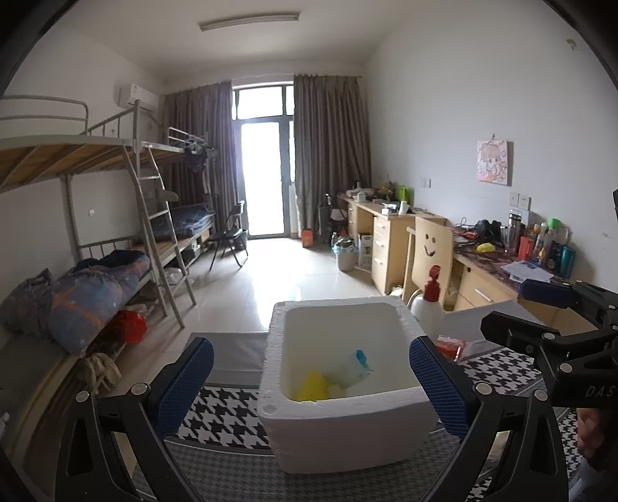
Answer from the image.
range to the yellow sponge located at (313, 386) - 0.286 m
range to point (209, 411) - 0.300 m
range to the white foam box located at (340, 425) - 0.157 m
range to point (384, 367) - 0.299 m
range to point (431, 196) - 1.939 m
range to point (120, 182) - 2.107 m
